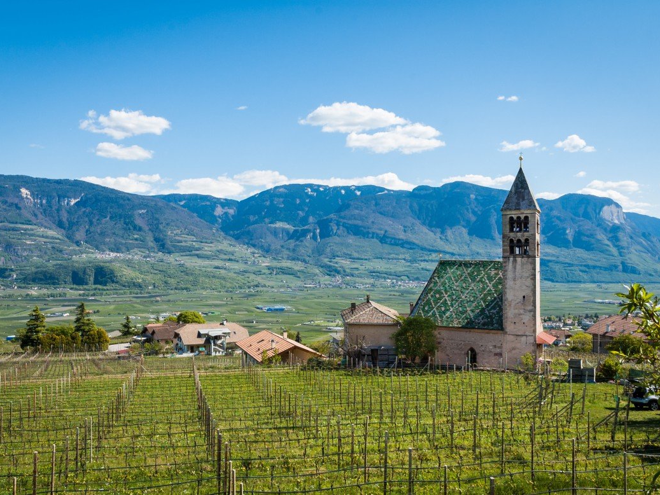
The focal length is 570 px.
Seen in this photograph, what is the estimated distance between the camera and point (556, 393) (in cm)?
3414

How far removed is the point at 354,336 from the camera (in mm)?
54717

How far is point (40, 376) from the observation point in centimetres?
4902

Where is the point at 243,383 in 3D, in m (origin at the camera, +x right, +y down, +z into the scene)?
(-6.37, 10.04, 41.96)

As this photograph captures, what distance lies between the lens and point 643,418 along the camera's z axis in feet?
86.3

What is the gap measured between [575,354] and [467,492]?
4730 cm

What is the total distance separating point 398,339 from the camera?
49199mm

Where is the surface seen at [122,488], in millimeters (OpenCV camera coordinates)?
(-6504, 7556, 17813)

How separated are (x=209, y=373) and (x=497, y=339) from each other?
2450 centimetres

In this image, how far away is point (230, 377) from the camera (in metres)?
45.6

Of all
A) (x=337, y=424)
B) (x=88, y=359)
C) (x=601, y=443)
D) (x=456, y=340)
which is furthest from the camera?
(x=88, y=359)

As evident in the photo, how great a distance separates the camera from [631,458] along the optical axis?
65.5 ft

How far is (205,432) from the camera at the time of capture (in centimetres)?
2381

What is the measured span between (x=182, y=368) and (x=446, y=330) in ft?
82.5

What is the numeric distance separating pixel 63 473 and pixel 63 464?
1384 mm

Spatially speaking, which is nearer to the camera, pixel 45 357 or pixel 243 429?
pixel 243 429

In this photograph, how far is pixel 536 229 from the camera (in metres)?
48.7

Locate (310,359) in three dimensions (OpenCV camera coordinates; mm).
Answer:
(-1797, 10545, 53658)

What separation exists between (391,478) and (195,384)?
2404 cm

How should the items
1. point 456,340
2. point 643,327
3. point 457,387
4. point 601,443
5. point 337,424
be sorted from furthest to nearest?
point 456,340
point 457,387
point 337,424
point 601,443
point 643,327

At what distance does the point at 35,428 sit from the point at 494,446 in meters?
21.0

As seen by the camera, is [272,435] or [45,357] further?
[45,357]

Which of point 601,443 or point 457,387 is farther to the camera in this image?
point 457,387
